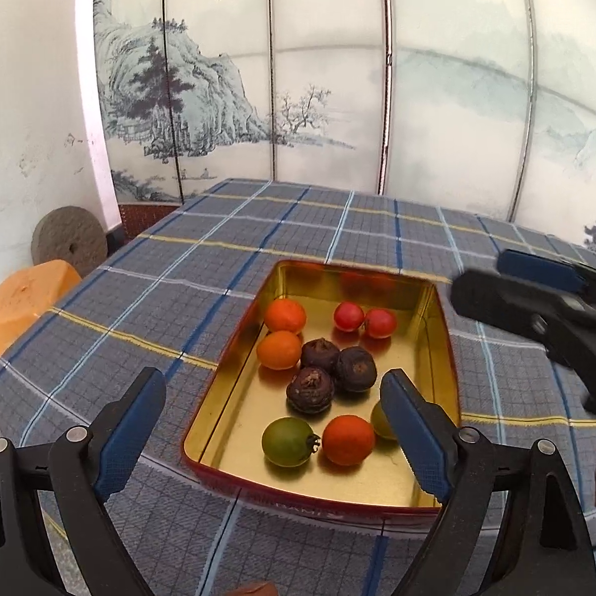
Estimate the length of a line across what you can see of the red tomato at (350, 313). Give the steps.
Real span ≈ 3.1 cm
Endpoints: (339, 330), (357, 304)
Apparent span = sqrt((357 - 339)^2 + (330 - 304)^2) = 32 px
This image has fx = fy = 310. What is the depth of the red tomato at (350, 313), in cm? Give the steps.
Depth = focal length * real span / apparent span = 310 * 3.1 / 32 = 30.0 cm
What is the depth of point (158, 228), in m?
0.538
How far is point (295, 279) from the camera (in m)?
0.344
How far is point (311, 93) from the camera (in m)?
0.943
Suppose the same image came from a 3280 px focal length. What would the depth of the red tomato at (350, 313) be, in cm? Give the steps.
Depth = focal length * real span / apparent span = 3280 * 3.1 / 32 = 317.8 cm
